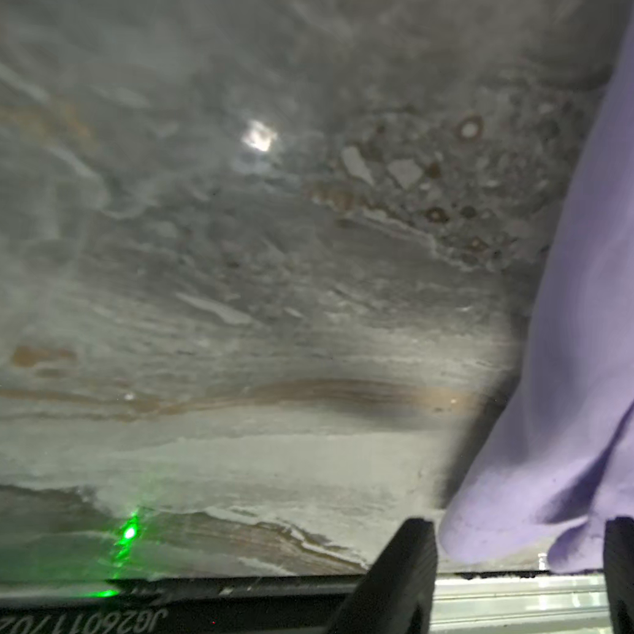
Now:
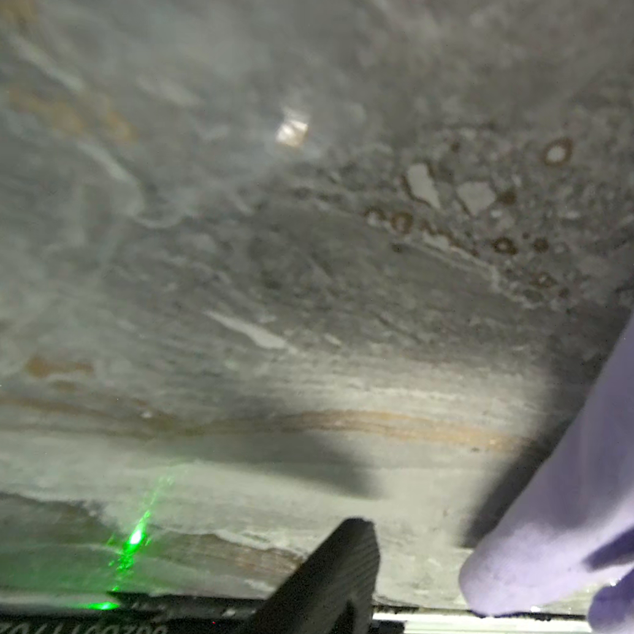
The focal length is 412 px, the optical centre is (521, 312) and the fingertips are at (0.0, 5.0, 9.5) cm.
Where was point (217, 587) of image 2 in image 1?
[212, 566]
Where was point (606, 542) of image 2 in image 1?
[563, 486]
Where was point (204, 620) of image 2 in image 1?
[201, 601]
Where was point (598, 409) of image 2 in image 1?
[532, 356]
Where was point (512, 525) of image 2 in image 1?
[477, 474]
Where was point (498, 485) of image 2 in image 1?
[465, 444]
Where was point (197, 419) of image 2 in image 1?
[177, 398]
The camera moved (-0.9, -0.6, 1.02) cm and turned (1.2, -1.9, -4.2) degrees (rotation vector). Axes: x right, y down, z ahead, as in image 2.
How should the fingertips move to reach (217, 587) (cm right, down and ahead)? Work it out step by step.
Match in image 1: (212, 566)
Lens distortion: small
Without the rotation = (212, 566) rotated by (-1.2, 1.9, 4.2) degrees = (212, 549)
Shift in y = 549 - 587 = -38 px
Pixels from centre = 549 - 312 = 237 px
Depth = (focal length * move down - pixels from centre * move ahead) / shift = (412 * (-0.6) - 237 * 1.02) / (-38) = (-247.2 - 241.74) / (-38) = -488.94 / (-38) = 12.9 cm
Right of the camera ≈ -9.5 cm
Down from the camera ≈ 8.1 cm
From the fingertips = (right, down, depth) - fingertips = (-9.5, 8.1, 12.9) - (0.0, 5.0, 9.5) = (-9.5, 3.1, 3.4) cm
Is that point where the fingertips would close? no
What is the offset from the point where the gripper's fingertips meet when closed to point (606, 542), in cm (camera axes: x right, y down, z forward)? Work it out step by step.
Match in image 1: (563, 486)
Lens distortion: small
Without the rotation = (563, 486) rotated by (-1.2, 1.9, 4.2) degrees = (564, 500)
Shift in x = 564 - 606 = -42 px
Pixels from centre = 564 - 521 = 43 px
Depth = (focal length * move right - pixels from centre * move ahead) / shift = (412 * (-0.9) - 43 * 1.02) / (-42) = (-370.8 - 43.86) / (-42) = -414.66 / (-42) = 9.9 cm
Right of the camera ≈ 2.1 cm
Down from the camera ≈ 5.2 cm
From the fingertips = (right, down, depth) - fingertips = (2.1, 5.2, 9.9) - (0.0, 5.0, 9.5) = (2.1, 0.2, 0.4) cm
Is that point where the fingertips would close? maybe
